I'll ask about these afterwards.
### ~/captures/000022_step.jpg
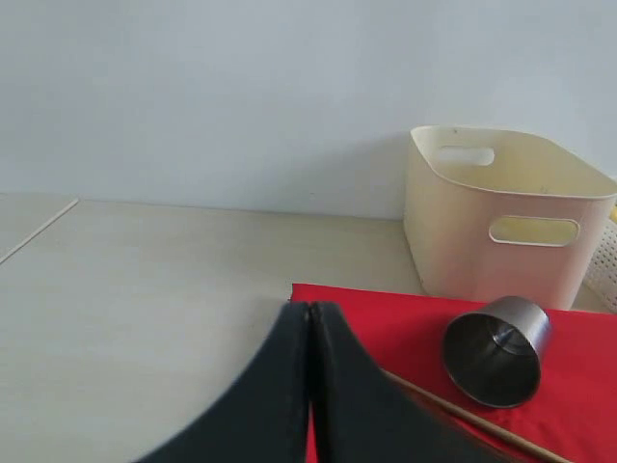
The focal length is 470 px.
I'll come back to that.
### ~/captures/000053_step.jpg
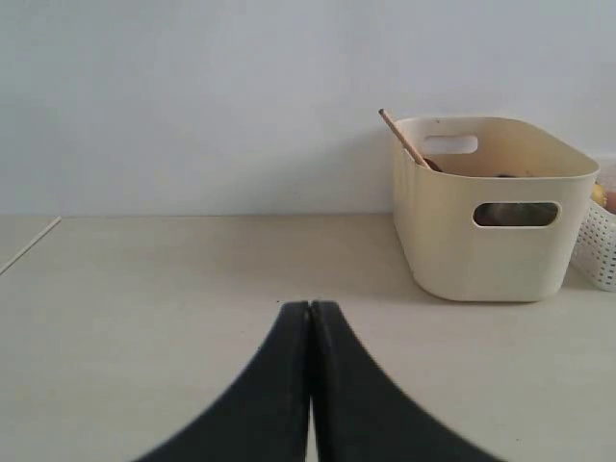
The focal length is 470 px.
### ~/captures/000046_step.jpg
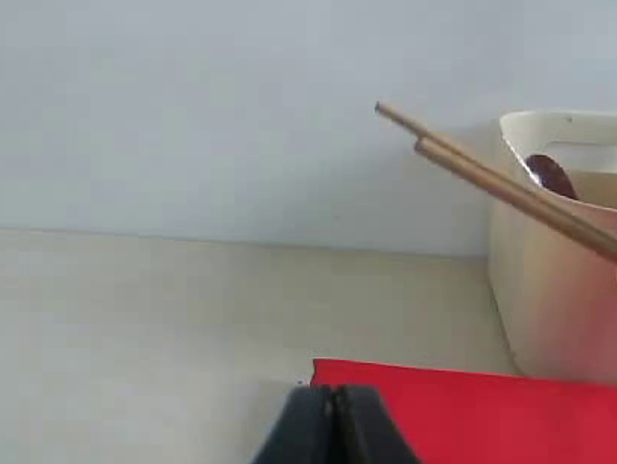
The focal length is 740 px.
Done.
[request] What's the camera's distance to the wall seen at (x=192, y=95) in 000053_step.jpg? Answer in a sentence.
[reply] The wall seen at (x=192, y=95) in 000053_step.jpg sits 61.9 cm from the camera.
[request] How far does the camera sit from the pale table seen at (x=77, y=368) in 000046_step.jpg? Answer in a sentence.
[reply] From where the picture was taken, the pale table seen at (x=77, y=368) in 000046_step.jpg is about 50.6 cm away.
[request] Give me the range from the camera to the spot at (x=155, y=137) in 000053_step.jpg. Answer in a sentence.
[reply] The camera is separated from the spot at (x=155, y=137) in 000053_step.jpg by 64.3 cm.
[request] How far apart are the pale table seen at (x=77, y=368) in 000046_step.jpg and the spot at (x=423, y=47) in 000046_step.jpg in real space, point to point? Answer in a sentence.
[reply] The distance separating the pale table seen at (x=77, y=368) in 000046_step.jpg and the spot at (x=423, y=47) in 000046_step.jpg is roughly 36.8 cm.
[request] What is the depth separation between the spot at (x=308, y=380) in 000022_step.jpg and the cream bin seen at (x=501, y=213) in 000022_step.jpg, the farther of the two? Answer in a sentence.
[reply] From the camera, the cream bin seen at (x=501, y=213) in 000022_step.jpg is more distant than the spot at (x=308, y=380) in 000022_step.jpg by 32.8 cm.
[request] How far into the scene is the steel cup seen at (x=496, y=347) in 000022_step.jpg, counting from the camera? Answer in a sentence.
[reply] The steel cup seen at (x=496, y=347) in 000022_step.jpg is at a depth of 41.5 cm.
